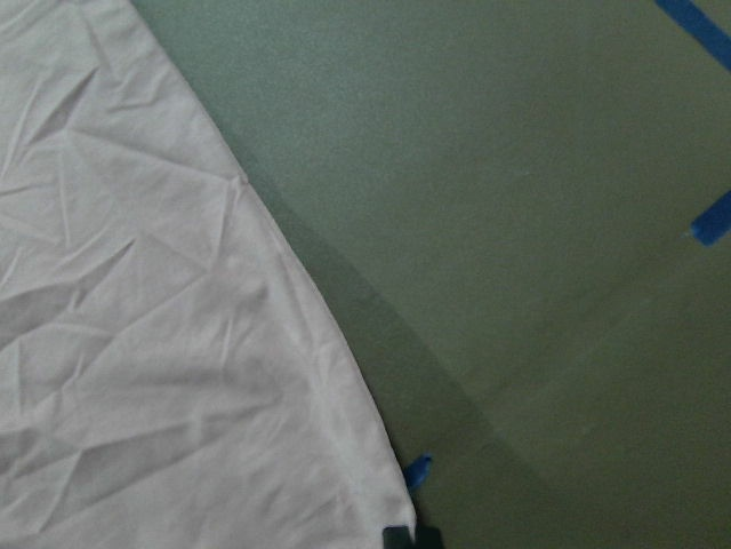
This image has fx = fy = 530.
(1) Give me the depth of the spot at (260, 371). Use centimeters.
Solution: 19.5 centimetres
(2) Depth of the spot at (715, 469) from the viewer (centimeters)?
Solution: 17.5 centimetres
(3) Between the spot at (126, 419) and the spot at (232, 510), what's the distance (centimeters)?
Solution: 5.2 centimetres
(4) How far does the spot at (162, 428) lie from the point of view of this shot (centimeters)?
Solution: 19.4 centimetres
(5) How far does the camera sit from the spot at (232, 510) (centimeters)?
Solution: 18.6 centimetres
